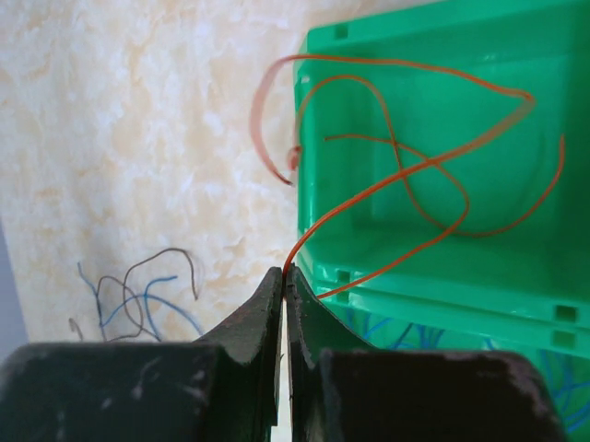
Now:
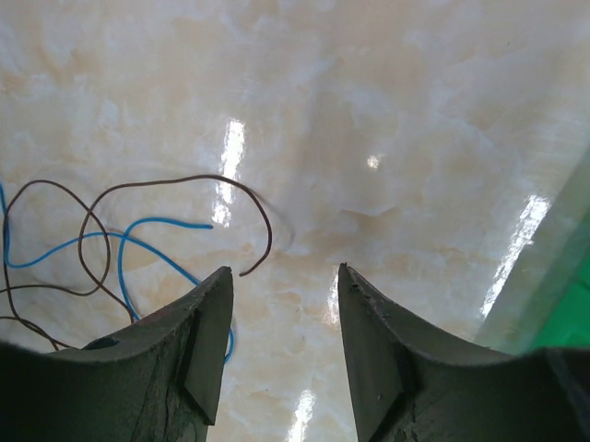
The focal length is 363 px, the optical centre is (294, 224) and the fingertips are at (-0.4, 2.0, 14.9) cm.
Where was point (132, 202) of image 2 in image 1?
[143, 275]
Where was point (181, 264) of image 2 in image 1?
[172, 303]
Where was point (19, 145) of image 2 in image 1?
[95, 262]
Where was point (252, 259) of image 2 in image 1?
[197, 288]
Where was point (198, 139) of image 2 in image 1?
[158, 232]
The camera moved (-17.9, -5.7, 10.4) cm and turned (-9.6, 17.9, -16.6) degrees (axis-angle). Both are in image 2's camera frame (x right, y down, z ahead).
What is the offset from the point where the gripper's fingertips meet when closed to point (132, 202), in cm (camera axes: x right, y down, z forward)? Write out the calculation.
In image 1: (143, 275)
Lens distortion: small
Without the rotation = (143, 275) rotated by (9.6, -17.9, 16.6) degrees = (-16, 145)
Disparity in x = -16 − 132 = -148 px
Pixels from centre = -16 − 294 = -310 px
Depth = (focal length × move right − pixels from centre × move ahead) / disparity = (363 × (-17.9) − (-310) × 10.4) / (-148) = (-6497.7 − (-3224)) / (-148) = -3273.7 / (-148) = 22.1 cm
Right of the camera = (x − centre x) × depth / focal length = (132 − 294) × 22.1 / 363 = -9.9 cm
Down from the camera = (y − centre y) × depth / focal length = (202 − 224) × 22.1 / 363 = -1.3 cm
Offset = (right, down, depth) − fingertips = (-9.9, -1.3, 22.1) − (-0.4, 2.0, 14.9) = (-9.5, -3.3, 7.2) cm
If I closed now, would that point be between the fingertips? no
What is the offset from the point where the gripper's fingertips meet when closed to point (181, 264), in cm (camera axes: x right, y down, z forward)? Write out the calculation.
In image 1: (172, 303)
Lens distortion: small
Without the rotation = (172, 303) rotated by (9.6, -17.9, 16.6) degrees = (18, 187)
Disparity in x = 18 − 181 = -163 px
Pixels from centre = 18 − 294 = -276 px
Depth = (focal length × move right − pixels from centre × move ahead) / disparity = (363 × (-17.9) − (-276) × 10.4) / (-163) = (-6497.7 − (-2870.4)) / (-163) = -3627.3 / (-163) = 22.3 cm
Right of the camera = (x − centre x) × depth / focal length = (181 − 294) × 22.3 / 363 = -6.9 cm
Down from the camera = (y − centre y) × depth / focal length = (264 − 224) × 22.3 / 363 = 2.5 cm
Offset = (right, down, depth) − fingertips = (-6.9, 2.5, 22.3) − (-0.4, 2.0, 14.9) = (-6.5, 0.5, 7.4) cm
If I closed now, would that point be between the fingertips? no
